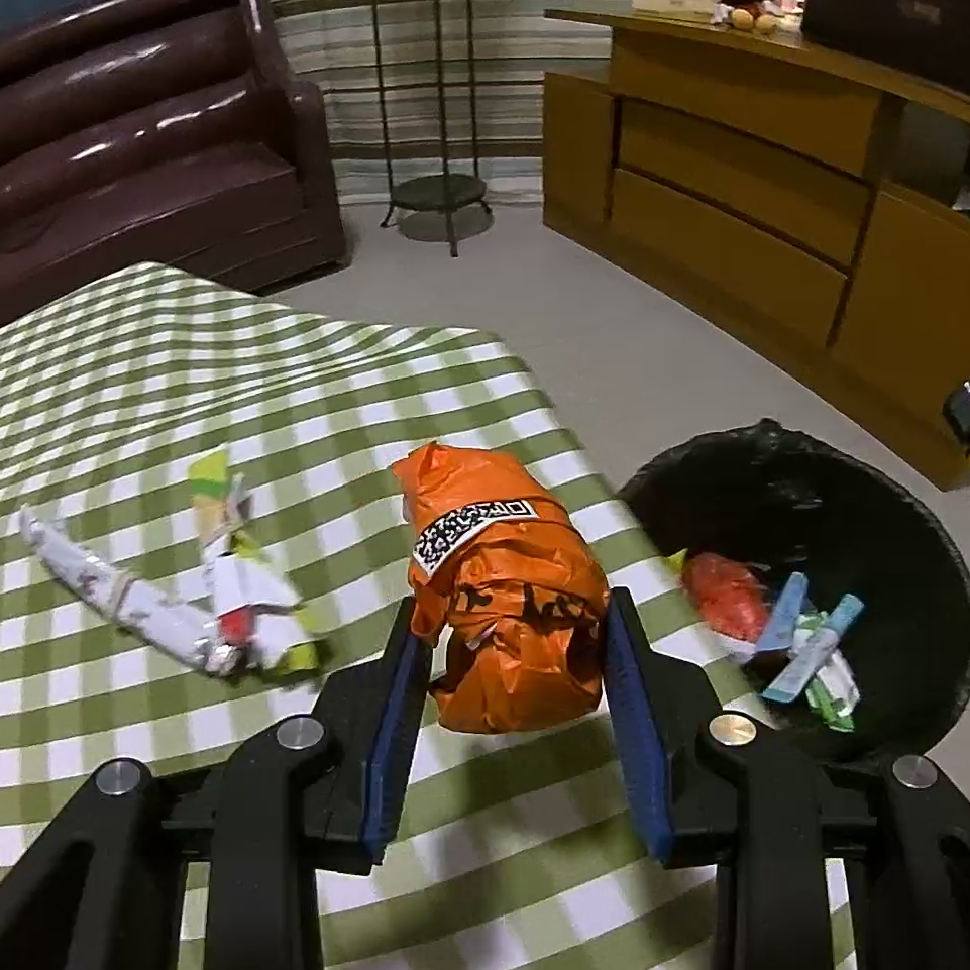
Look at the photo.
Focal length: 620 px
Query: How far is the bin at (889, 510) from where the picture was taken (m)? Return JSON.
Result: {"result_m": 0.332}
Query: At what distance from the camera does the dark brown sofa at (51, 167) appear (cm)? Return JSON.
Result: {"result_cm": 125.5}
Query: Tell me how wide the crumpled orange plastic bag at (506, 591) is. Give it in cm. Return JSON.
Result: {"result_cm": 3.2}
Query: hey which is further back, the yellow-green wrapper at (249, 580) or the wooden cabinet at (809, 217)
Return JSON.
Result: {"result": "wooden cabinet"}
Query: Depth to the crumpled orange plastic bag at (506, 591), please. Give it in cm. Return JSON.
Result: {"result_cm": 9.5}
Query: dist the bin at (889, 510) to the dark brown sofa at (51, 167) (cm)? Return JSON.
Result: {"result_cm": 201.8}
